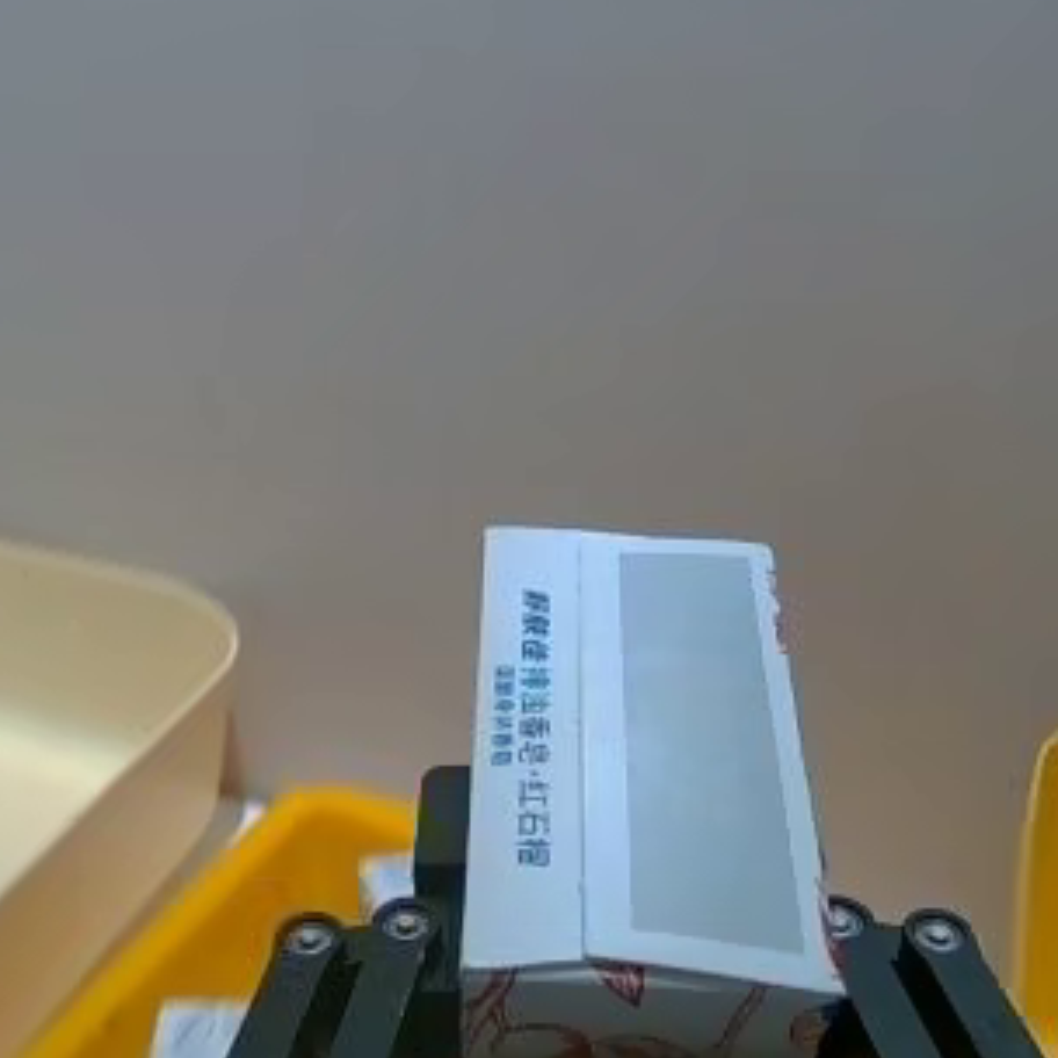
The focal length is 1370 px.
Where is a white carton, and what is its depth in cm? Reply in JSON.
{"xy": [645, 906], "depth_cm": 14.0}
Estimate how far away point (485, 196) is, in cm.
41.2
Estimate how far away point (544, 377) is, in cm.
42.7
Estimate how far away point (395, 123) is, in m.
0.41
